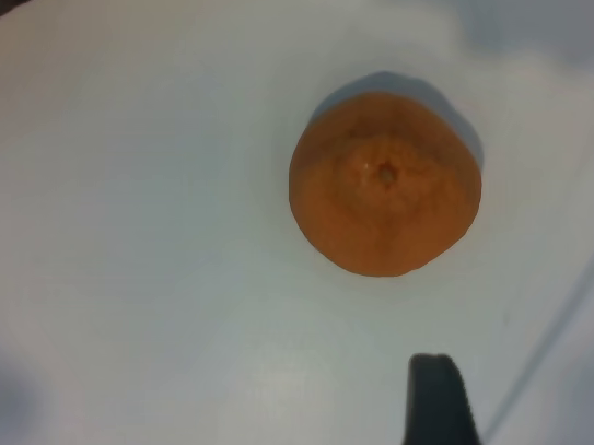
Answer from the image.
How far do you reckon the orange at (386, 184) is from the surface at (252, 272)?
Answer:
11.1 cm
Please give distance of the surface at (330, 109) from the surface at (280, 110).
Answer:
3.7 cm
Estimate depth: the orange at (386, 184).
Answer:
26.0 cm
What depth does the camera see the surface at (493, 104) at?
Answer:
30.8 cm
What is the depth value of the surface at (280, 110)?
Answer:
32.0 cm
